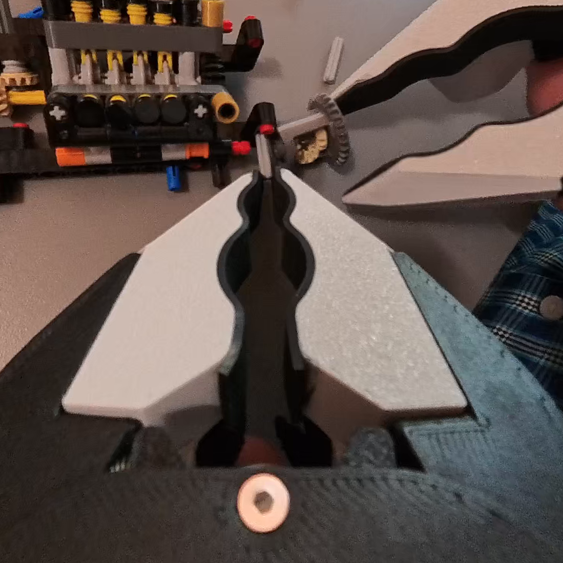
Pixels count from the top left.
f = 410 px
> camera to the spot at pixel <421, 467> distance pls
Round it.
~6 cm
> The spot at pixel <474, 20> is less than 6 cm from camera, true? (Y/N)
N
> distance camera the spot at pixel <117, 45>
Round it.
~12 cm
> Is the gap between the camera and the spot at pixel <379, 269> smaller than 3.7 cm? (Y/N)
N
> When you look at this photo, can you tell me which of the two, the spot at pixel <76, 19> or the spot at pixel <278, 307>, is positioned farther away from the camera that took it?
the spot at pixel <278, 307>
